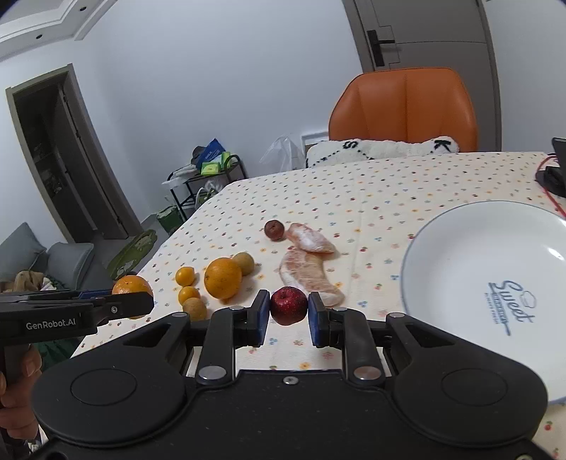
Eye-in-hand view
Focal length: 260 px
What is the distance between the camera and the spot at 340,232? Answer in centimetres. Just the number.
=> 31.5
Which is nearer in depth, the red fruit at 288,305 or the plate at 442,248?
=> red fruit
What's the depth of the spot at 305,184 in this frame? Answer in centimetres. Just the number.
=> 46.5
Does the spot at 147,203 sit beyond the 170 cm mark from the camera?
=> Yep
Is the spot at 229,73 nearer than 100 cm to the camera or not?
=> Nope
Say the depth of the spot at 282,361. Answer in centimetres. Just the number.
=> 19.4
